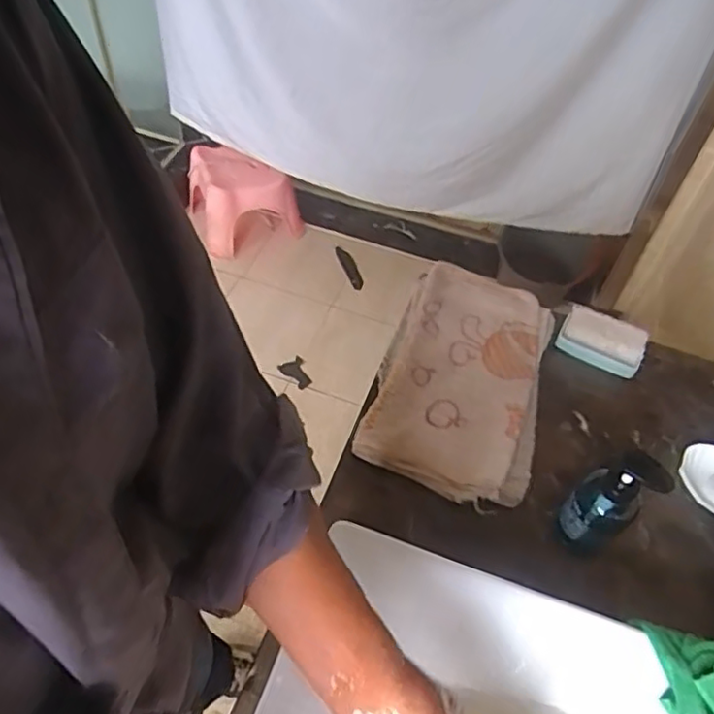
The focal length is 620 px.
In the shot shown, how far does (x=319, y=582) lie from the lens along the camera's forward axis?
432 millimetres

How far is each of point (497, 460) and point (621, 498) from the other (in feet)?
0.521

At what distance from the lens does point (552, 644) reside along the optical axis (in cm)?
57.4

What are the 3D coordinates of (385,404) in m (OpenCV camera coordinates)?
(0.039, 0.063, 0.838)

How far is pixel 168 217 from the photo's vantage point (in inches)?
12.51

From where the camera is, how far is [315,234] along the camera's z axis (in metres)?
2.466

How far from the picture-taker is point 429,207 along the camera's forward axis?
213.6 cm

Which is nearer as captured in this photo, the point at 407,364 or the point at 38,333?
the point at 38,333

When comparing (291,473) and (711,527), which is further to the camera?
(711,527)

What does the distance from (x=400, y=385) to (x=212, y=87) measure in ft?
5.213

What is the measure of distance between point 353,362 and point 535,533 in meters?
1.426

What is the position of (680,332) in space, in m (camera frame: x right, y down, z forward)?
(0.930, -0.071, 1.787)

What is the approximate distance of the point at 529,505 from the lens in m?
0.800

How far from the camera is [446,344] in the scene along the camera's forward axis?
93.5cm

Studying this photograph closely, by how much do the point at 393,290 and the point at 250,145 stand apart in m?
0.711

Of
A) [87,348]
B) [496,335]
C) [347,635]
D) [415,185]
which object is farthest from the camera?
[415,185]

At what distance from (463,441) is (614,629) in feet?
0.949

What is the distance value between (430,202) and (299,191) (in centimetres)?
79.7

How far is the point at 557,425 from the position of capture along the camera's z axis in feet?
2.927

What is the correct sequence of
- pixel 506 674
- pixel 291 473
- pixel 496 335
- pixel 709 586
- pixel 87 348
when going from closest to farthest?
pixel 87 348 < pixel 291 473 < pixel 506 674 < pixel 709 586 < pixel 496 335

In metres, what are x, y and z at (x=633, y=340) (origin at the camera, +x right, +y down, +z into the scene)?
(0.427, -0.026, 0.959)

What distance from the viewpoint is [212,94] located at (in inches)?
81.28

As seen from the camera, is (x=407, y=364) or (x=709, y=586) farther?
(x=407, y=364)
